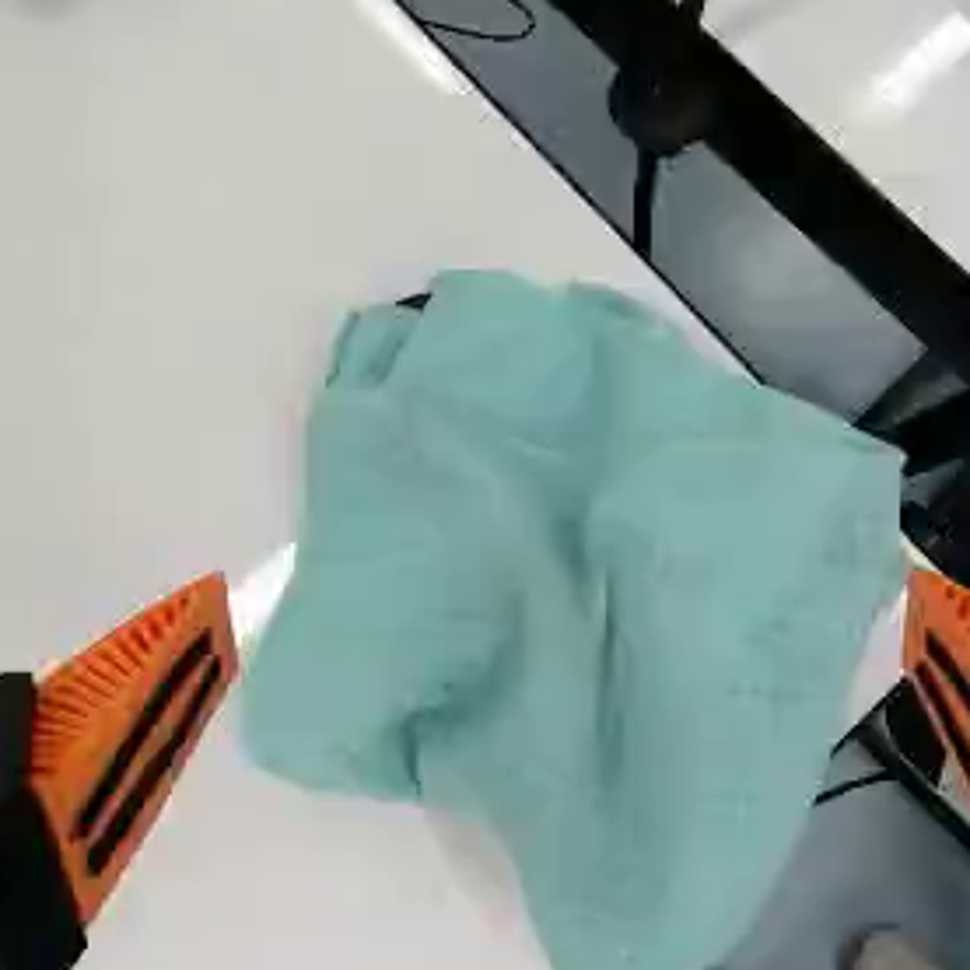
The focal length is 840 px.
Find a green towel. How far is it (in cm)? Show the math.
Location: (593, 565)
Edges: (306, 486), (818, 778)
Size in pixels = √((818 − 306)² + (778 − 486)²) = 589 px
Actual size ≈ 19.2 cm
Depth = focal length × actual size / size in pixels = 840 × 19.2 / 589 = 27.4 cm
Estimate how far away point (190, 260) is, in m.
0.33
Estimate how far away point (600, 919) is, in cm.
24.4
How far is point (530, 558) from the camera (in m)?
0.28
